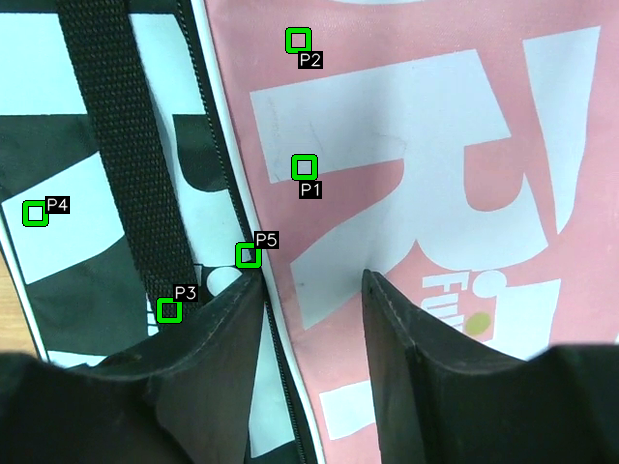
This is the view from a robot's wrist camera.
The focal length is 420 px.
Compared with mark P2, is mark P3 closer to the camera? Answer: nope
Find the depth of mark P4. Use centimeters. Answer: about 13.8 centimetres
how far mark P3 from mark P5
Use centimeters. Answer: about 3.4 centimetres
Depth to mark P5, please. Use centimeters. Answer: about 14.5 centimetres
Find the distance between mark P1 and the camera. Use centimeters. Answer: about 13.3 centimetres
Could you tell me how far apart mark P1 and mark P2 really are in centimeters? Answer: about 3.8 centimetres
